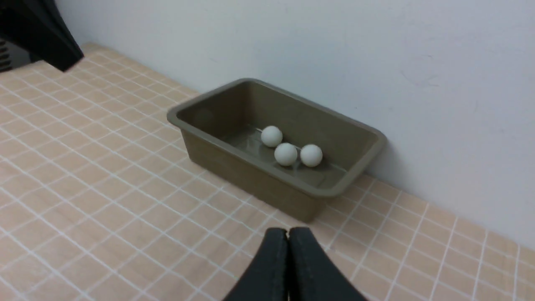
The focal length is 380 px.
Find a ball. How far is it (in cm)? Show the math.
Location: (285, 151)
Edges: (277, 146), (294, 162)
Apparent size = sqrt((294 - 277)^2 + (162 - 146)^2) = 23 px
True size: about 3.9 cm
Distance = focal length * true size / apparent size = 380 * 3.9 / 23 = 64.4 cm
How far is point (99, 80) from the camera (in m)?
0.85
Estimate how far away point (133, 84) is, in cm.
85.4
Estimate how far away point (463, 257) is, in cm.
55.1
